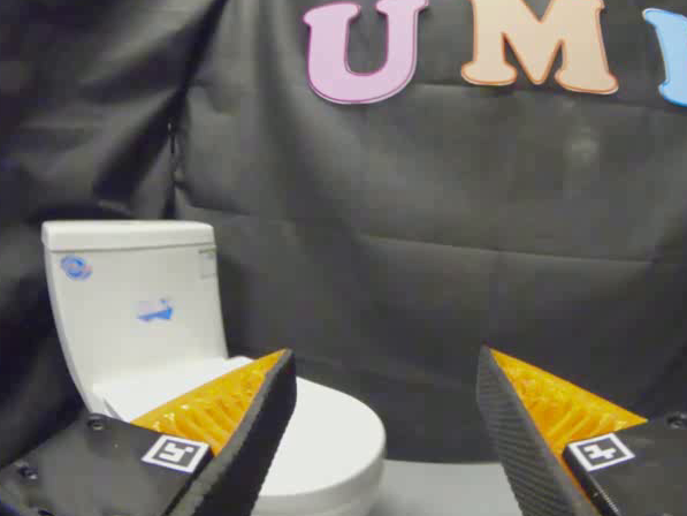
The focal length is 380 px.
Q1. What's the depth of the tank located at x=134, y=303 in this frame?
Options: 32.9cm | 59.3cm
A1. 59.3cm

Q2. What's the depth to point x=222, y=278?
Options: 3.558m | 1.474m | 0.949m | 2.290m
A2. 0.949m

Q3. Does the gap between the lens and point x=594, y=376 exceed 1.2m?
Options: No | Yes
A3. No

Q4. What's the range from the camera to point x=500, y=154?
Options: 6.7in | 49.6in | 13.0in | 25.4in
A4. 25.4in

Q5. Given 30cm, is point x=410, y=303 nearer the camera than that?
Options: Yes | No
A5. No

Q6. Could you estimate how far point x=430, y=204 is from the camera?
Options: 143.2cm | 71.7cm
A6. 71.7cm

